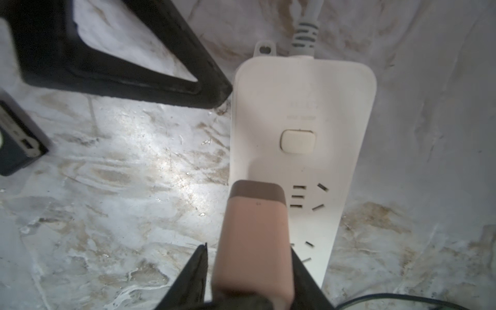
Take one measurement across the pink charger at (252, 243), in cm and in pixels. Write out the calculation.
Real size ≈ 2.6 cm
Edge pixels: (219, 238), (290, 249)
Apparent size = √((290 − 219)² + (249 − 238)²) = 72 px
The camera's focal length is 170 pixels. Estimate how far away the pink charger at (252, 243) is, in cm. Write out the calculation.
Depth = focal length × real size / apparent size = 170 × 2.6 / 72 = 6.1 cm
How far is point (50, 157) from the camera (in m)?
0.126
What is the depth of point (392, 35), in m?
0.104
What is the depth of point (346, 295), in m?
0.181
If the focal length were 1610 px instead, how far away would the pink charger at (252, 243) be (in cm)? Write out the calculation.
Depth = focal length × real size / apparent size = 1610 × 2.6 / 72 = 58.1 cm
